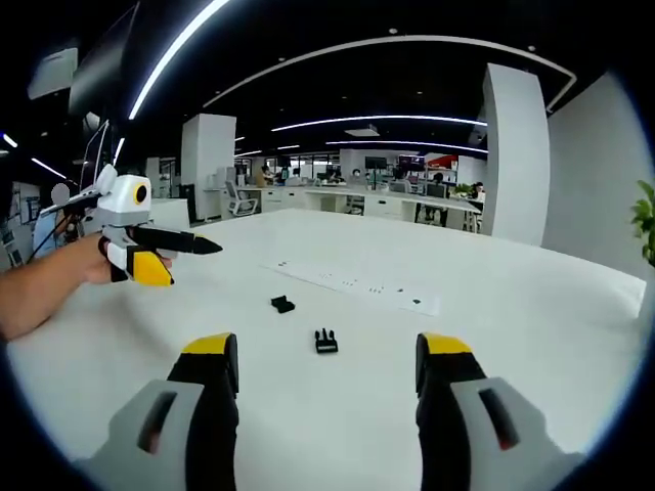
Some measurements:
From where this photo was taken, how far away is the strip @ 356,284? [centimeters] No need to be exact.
I'd estimate 33 centimeters.
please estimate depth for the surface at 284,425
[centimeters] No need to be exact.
11 centimeters, roughly.
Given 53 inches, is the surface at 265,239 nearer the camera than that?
yes
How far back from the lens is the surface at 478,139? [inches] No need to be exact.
It's about 156 inches away.
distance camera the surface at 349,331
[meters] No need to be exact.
About 0.22 meters.
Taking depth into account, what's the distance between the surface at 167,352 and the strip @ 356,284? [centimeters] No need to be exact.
About 28 centimeters.
